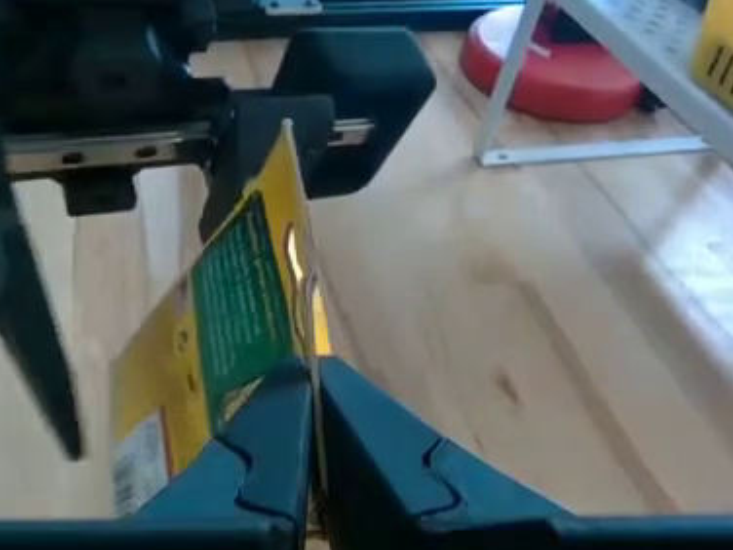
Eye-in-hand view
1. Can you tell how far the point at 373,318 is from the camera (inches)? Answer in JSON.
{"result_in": 13.9}
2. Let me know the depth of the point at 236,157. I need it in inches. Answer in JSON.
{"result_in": 6.2}
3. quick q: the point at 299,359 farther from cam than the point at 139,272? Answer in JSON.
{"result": false}
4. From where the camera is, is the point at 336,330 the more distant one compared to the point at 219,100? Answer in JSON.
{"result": true}
